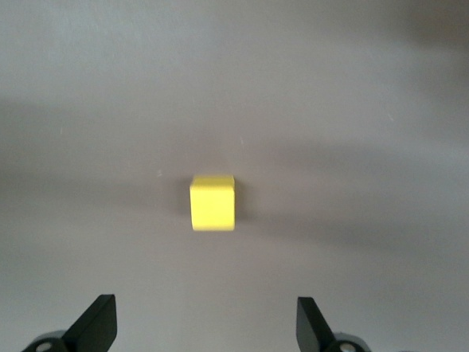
Point the gripper at the yellow block: going by the camera picture, up or down? Answer: Move up in the image.
Distance from the jaw tips to the yellow block along the approach axis? Answer: 190mm in the pointing direction.
